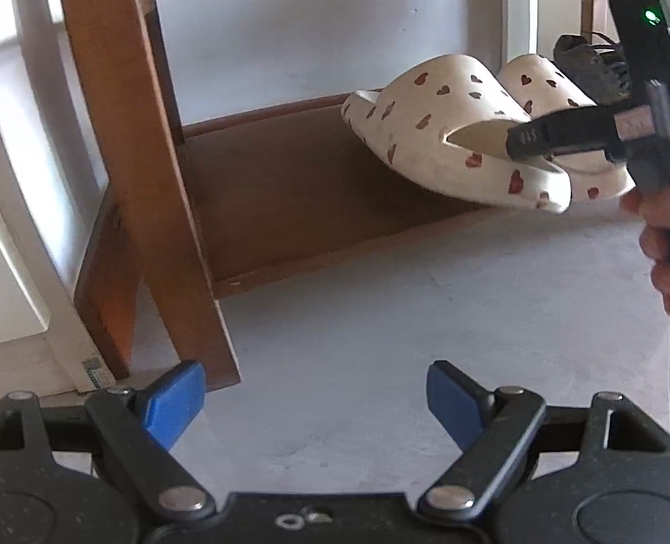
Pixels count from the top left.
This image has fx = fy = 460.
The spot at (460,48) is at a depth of 66 centimetres.
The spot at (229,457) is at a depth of 29 centimetres.
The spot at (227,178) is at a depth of 41 centimetres.
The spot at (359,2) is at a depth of 58 centimetres.
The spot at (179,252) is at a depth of 27 centimetres.
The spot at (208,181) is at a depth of 41 centimetres.
